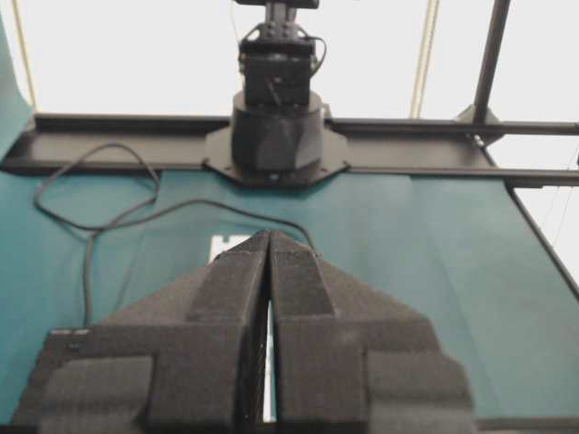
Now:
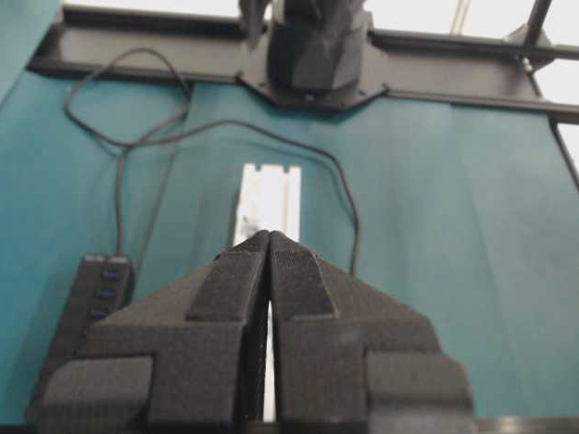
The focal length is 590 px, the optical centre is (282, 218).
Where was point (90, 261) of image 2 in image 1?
[56, 334]
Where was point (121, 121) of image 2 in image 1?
[91, 209]
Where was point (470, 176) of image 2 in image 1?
[435, 236]
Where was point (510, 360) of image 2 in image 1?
[495, 401]
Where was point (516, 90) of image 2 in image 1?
[471, 162]
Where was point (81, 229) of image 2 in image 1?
[49, 307]
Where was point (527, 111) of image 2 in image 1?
[483, 178]
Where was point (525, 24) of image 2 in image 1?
[472, 105]
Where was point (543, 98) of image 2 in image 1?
[497, 167]
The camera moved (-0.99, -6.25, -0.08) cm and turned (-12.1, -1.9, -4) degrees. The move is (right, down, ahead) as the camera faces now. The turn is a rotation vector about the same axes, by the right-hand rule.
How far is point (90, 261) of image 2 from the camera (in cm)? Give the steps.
Match in image 1: (56, 334)
Lens distortion: small
With the camera's turn undone = (56, 334) rotated by (12.1, 1.9, 4) degrees = (79, 193)
Disparity in y = 193 - 261 = -68 px
Pixels from centre = 193 - 218 = -25 px
Depth = (focal length * move down - pixels from centre * move ahead) / disparity = (590 * (-6.25) - (-25) * (-0.08)) / (-68) = (-3687.5 - 2) / (-68) = -3689.5 / (-68) = 54.3 cm
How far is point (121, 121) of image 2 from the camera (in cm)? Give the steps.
Match in image 1: (91, 209)
Lens distortion: small
With the camera's turn undone = (91, 209) rotated by (12.1, 1.9, 4) degrees = (113, 70)
Disparity in y = 70 - 121 = -51 px
Pixels from centre = 70 - 218 = -148 px
Depth = (focal length * move down - pixels from centre * move ahead) / disparity = (590 * (-6.25) - (-148) * (-0.08)) / (-51) = (-3687.5 - 11.84) / (-51) = -3699.34 / (-51) = 72.5 cm
